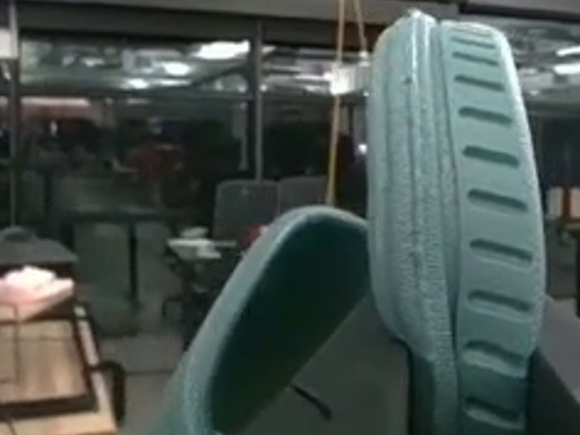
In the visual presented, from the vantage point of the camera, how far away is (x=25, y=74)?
4982 mm

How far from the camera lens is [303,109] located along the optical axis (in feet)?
17.433

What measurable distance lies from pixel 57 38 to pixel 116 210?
1102 millimetres

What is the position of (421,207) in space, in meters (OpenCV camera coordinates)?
(0.015, -0.001, 0.090)

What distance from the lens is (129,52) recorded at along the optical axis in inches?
201.22

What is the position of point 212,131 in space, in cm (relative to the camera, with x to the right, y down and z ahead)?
(-47.9, -55.7, 522.3)

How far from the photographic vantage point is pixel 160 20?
5.100 m

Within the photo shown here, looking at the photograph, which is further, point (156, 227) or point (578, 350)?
point (156, 227)

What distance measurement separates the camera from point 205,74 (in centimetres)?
520.7

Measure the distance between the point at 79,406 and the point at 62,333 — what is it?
0.494 m

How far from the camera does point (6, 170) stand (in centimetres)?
494.4

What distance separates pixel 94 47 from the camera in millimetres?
5069

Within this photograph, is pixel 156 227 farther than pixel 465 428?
Yes

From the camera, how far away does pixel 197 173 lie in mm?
5217

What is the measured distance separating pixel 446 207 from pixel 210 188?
5.182 meters

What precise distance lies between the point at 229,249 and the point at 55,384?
2656mm

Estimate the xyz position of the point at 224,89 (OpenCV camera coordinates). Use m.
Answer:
(-0.405, -0.829, 5.232)

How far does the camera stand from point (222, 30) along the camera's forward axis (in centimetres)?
520.3

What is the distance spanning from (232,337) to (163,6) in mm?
5088
